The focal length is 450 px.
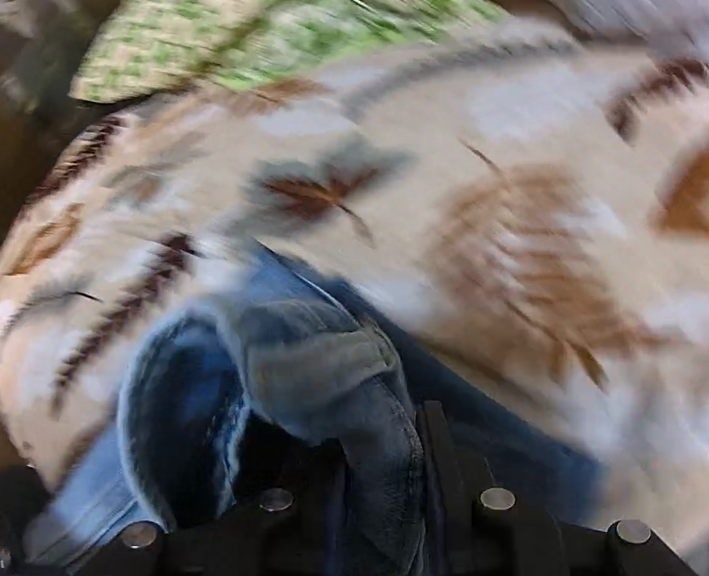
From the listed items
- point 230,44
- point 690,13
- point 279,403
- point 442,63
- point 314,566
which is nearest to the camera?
point 314,566

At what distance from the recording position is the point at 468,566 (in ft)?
0.209

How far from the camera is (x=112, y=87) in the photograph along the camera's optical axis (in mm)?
588

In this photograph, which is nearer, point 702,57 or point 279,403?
point 279,403

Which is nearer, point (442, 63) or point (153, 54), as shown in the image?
point (442, 63)

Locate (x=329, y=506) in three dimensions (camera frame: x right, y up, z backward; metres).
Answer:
(-0.005, -0.044, -0.083)

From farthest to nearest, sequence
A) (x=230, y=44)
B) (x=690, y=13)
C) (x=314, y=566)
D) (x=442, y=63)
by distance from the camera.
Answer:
(x=230, y=44) → (x=442, y=63) → (x=690, y=13) → (x=314, y=566)

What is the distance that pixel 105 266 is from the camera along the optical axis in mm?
410

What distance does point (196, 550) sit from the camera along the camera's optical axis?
0.071m

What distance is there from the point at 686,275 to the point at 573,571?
20.5cm

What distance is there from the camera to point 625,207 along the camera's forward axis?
0.765 ft

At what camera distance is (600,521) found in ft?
0.479

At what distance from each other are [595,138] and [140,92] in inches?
24.25

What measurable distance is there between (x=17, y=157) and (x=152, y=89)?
2.013 ft

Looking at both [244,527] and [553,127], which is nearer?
[244,527]

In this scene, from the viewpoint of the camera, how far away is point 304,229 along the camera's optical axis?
1.068 ft

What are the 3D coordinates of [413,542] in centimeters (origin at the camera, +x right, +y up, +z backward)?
(1.6, -7.1, -10.9)

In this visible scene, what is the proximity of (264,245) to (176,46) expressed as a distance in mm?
391

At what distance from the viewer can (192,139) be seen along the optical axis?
1.580ft

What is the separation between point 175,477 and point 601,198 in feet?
0.873

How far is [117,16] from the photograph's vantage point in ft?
1.875

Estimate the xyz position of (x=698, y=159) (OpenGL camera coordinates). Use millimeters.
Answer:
(227, 87, -224)

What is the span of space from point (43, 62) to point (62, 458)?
1030mm
